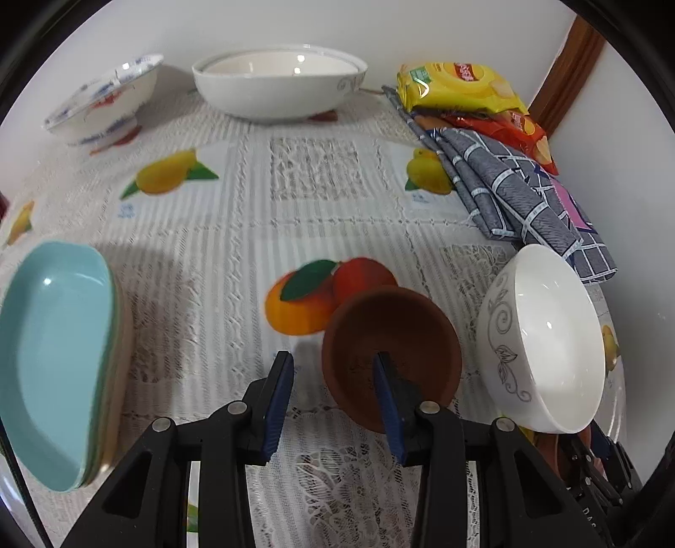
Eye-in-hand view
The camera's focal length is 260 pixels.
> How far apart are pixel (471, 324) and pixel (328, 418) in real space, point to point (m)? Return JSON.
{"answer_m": 0.116}
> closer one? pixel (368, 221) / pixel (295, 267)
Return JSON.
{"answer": "pixel (295, 267)"}
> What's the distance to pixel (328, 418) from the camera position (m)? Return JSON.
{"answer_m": 0.125}
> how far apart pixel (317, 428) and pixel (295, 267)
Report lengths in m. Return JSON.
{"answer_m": 0.094}
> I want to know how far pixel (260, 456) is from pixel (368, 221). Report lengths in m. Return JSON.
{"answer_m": 0.165}
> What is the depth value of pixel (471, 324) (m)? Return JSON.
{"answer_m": 0.165}
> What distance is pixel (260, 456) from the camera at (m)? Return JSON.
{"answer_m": 0.065}
